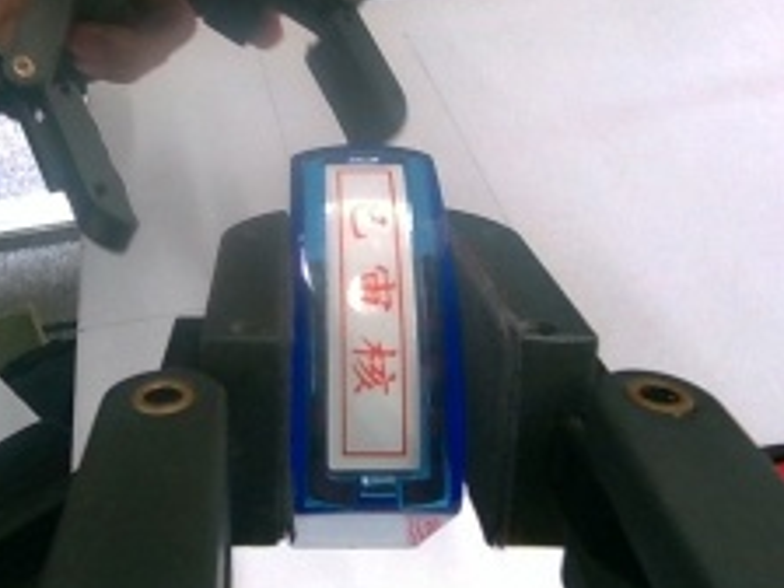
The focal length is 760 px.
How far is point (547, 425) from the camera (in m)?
0.076
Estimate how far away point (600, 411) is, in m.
0.069
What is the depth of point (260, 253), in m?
0.094
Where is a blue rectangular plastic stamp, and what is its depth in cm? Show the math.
Location: (376, 369)
Opposite edges: (376, 148), (376, 544)
Size in the image = 544 - 148 = 396 px
Real size ~ 5.0 cm
Distance from the camera = focal length * real size / size in the image = 760 * 5.0 / 396 = 9.6 cm
